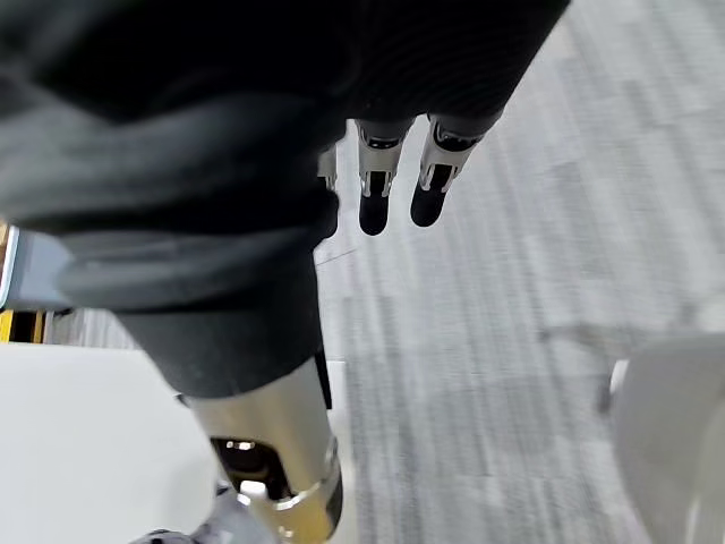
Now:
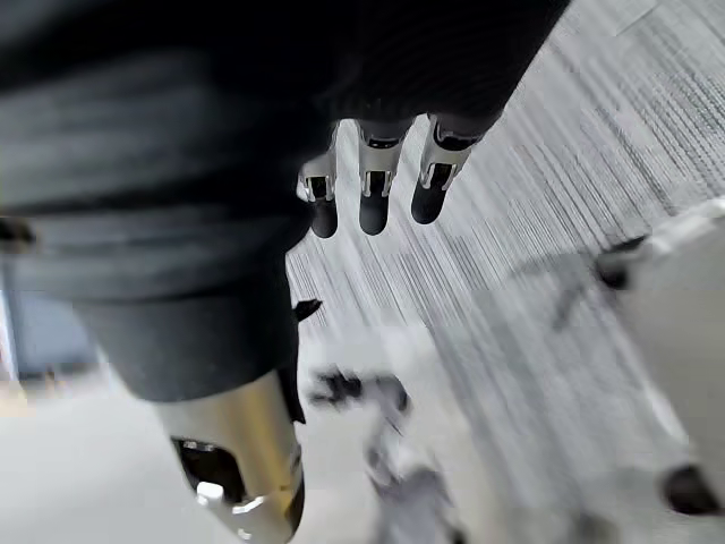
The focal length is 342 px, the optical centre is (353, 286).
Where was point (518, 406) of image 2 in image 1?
[389, 450]
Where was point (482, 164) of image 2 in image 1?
[429, 234]
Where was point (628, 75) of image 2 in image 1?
[558, 202]
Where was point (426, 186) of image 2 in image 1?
on the gripper
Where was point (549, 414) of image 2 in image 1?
[410, 466]
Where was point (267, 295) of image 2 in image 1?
on the gripper
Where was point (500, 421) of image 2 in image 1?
[372, 458]
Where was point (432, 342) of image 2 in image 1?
[343, 370]
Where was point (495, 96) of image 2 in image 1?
on the gripper
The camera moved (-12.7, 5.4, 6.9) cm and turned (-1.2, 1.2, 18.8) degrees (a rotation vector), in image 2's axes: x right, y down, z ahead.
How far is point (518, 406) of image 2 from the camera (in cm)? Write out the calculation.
In image 1: (389, 450)
Lens distortion: small
With the camera's turn undone = (389, 450) rotated by (1.2, -1.2, -18.8) degrees = (431, 422)
Disparity in x = 431 - 518 = -87 px
Pixels from centre = 431 - 353 = 78 px
Depth = (focal length * move right - pixels from centre * move ahead) / disparity = (342 * (-12.7) - 78 * 6.9) / (-87) = (-4343.4 - 538.2) / (-87) = -4881.6 / (-87) = 56.1 cm
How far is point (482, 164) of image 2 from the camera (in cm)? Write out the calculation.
In image 1: (429, 234)
Lens distortion: small
With the camera's turn undone = (429, 234) rotated by (1.2, -1.2, -18.8) degrees = (400, 206)
Disparity in x = 400 - 482 = -82 px
Pixels from centre = 400 - 353 = 47 px
Depth = (focal length * move right - pixels from centre * move ahead) / disparity = (342 * (-12.7) - 47 * 6.9) / (-82) = (-4343.4 - 324.3) / (-82) = -4667.7 / (-82) = 56.9 cm
